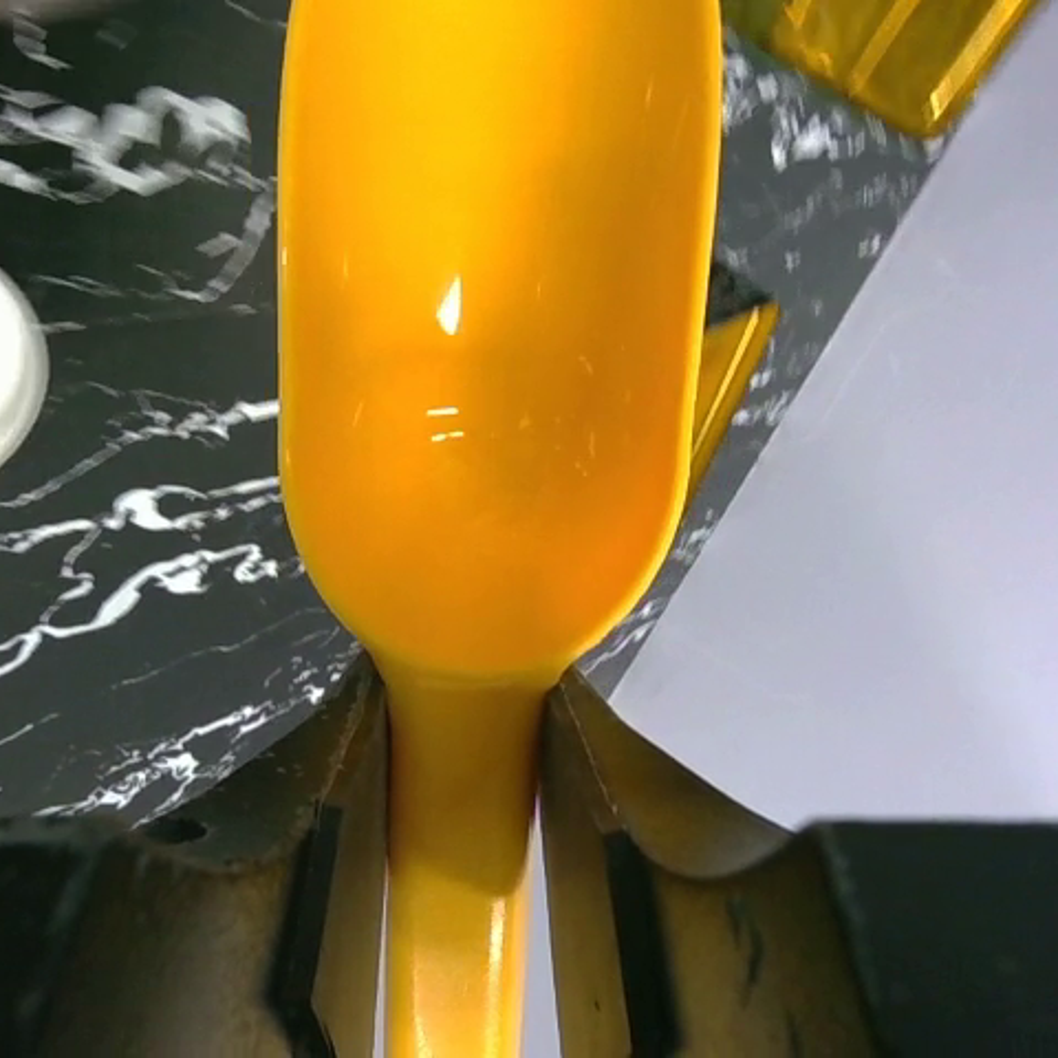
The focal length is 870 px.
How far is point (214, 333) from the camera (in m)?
0.274
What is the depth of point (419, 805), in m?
0.119
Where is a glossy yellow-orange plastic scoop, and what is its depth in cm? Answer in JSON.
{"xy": [499, 164], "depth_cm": 10.0}
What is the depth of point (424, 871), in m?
0.121
